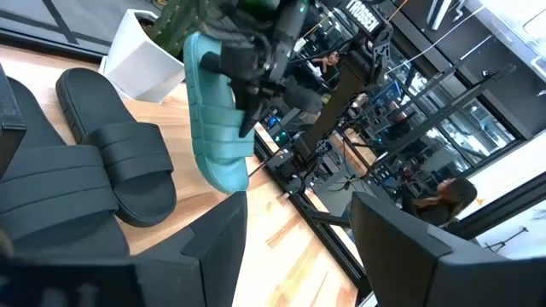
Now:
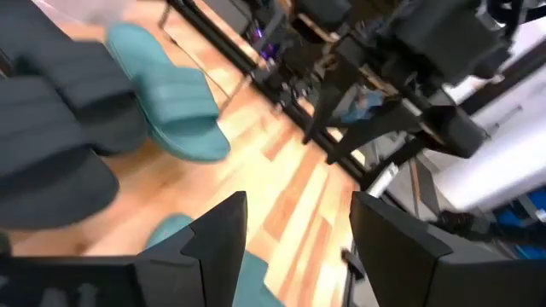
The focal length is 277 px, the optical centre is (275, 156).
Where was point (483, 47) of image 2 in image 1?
moved
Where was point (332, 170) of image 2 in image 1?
[331, 269]
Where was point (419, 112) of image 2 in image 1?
hidden
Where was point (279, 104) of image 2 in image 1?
[287, 193]
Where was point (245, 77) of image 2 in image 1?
[260, 163]
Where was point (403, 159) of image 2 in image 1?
hidden
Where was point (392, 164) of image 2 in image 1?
hidden
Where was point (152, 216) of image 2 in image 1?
hidden
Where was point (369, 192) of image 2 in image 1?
[366, 300]
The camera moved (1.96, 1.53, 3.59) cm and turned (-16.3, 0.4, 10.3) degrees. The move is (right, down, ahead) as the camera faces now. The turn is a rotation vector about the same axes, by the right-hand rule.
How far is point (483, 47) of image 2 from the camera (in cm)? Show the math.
In image 1: it moved, so can't triangulate
Depth by eye ≈ 16.7 cm
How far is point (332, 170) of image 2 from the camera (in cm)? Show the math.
In image 1: (331, 269)
Lens distortion: small
Corrected for the turn = (331, 269) rotated by (16.3, -0.4, -10.3) degrees = (337, 174)
Disparity in x = 337 - 332 = 5 px, too small to triangulate
Depth by eye ≈ 72.6 cm
